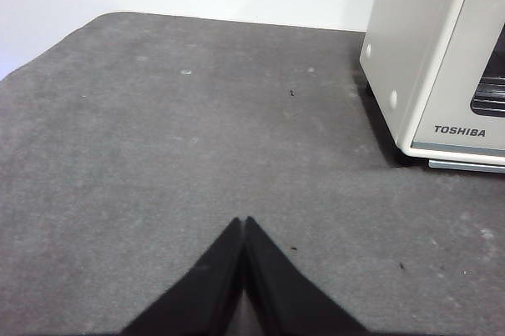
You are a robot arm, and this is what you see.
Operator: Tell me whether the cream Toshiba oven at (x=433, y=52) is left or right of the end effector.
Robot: right
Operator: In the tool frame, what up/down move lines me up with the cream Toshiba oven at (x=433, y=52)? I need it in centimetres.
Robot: 3.1 up
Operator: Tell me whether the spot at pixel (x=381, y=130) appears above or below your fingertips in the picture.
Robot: above
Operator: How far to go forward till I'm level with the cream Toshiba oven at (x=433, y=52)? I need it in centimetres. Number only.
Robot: 17.8
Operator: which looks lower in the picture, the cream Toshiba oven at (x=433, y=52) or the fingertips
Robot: the fingertips
